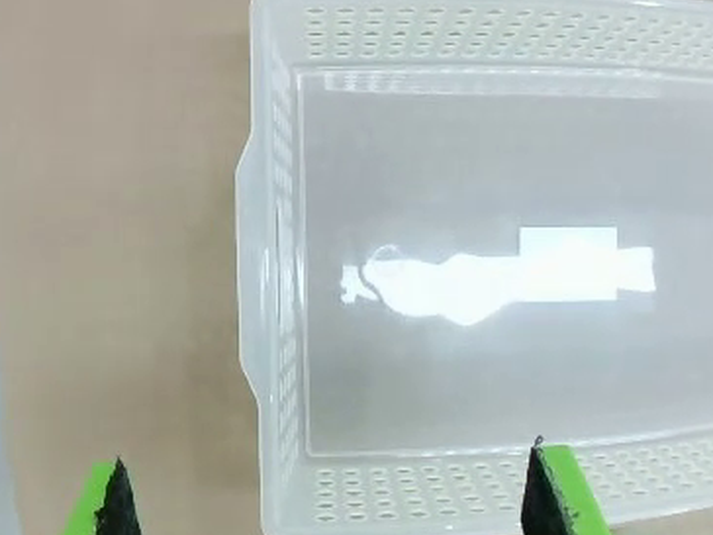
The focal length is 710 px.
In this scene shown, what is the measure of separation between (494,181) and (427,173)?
3.2 centimetres

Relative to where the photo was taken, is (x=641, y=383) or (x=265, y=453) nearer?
(x=265, y=453)

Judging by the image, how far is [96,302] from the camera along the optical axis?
321 millimetres

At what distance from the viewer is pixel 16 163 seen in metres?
0.32

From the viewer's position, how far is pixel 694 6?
0.858 feet

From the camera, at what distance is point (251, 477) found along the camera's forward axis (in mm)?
326

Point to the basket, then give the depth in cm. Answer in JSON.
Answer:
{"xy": [271, 267], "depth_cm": 25.6}

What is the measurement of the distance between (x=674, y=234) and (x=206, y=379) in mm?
241

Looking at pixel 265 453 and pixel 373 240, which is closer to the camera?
pixel 265 453

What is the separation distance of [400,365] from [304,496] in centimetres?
7.8

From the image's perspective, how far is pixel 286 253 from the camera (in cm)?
31.8

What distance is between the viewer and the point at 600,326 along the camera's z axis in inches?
13.13

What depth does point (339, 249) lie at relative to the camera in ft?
1.07

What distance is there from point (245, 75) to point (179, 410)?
0.529 ft

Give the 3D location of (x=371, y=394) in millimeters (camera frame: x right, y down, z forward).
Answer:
(7, 59, 328)

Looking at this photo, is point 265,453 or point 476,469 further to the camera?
point 476,469

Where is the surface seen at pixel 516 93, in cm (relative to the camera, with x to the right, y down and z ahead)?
(7.7, -8.3, 32.8)

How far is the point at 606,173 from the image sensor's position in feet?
1.09
